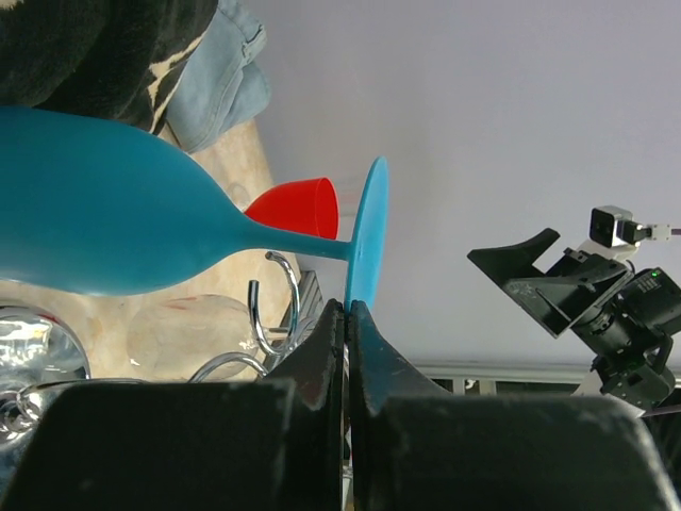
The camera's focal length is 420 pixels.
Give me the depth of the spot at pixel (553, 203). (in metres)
The spot at pixel (553, 203) sits about 0.721 metres away.

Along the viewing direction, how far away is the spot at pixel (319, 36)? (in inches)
The spot at pixel (319, 36) sits about 25.4 inches away.

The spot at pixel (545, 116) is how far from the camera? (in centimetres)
Looks like 64.4 centimetres.

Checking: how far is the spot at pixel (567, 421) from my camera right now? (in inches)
About 1.3 inches.

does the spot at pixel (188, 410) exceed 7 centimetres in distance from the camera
no

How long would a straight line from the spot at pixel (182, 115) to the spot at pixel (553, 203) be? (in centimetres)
It's about 60.9 centimetres.

